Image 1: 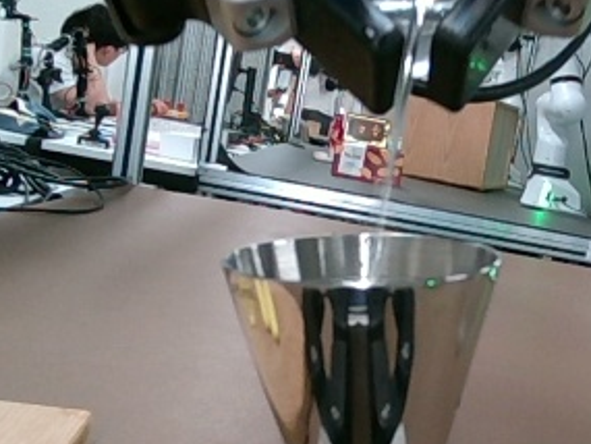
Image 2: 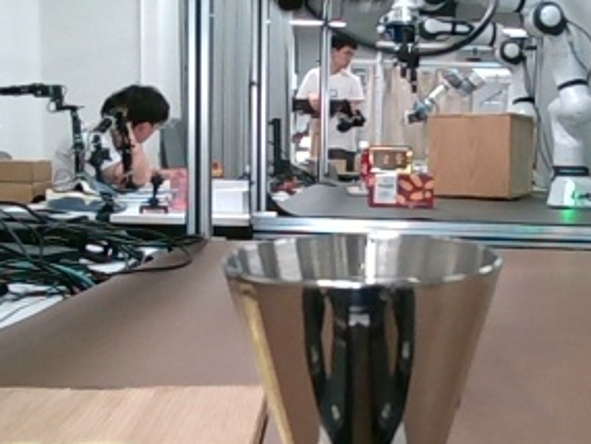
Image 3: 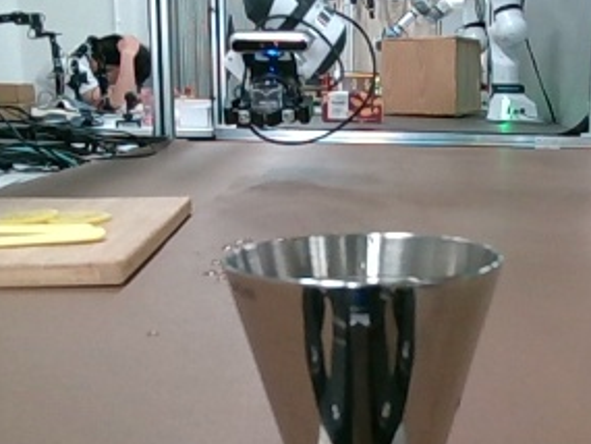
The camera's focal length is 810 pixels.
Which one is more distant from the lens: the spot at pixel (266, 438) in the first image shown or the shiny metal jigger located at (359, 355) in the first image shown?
That would be the spot at pixel (266, 438) in the first image shown.
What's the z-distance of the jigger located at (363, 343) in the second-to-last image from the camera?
The jigger located at (363, 343) in the second-to-last image sits about 11.7cm away.
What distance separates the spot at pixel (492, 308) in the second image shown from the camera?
It's 94.9cm away.
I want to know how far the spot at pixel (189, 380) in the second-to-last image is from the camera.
I'd estimate 63.9cm.
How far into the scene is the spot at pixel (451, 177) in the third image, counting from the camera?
I'd say 127.1cm.
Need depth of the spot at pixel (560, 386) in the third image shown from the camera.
The depth is 38.4cm.
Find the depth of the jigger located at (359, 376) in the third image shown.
Depth: 11.8cm.
